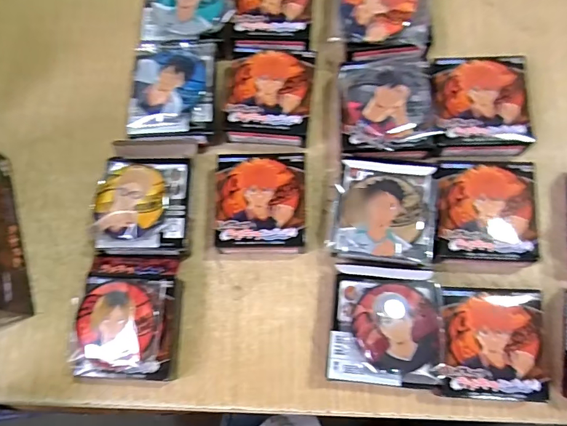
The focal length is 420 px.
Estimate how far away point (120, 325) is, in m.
0.273
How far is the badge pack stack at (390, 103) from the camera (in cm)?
30.9
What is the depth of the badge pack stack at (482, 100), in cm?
30.6
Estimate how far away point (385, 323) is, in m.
0.257
